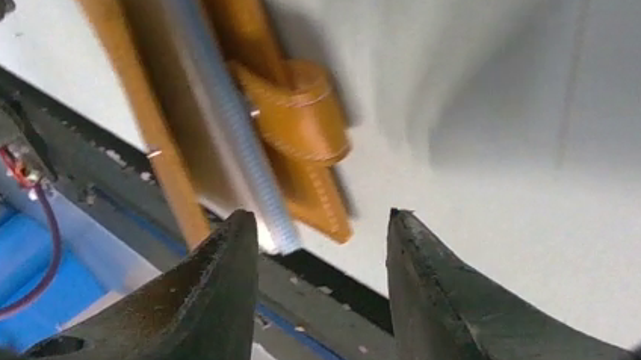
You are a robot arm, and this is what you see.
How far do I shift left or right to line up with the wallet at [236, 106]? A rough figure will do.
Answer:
Left 2 centimetres.
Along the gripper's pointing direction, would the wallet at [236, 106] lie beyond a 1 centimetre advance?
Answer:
Yep.
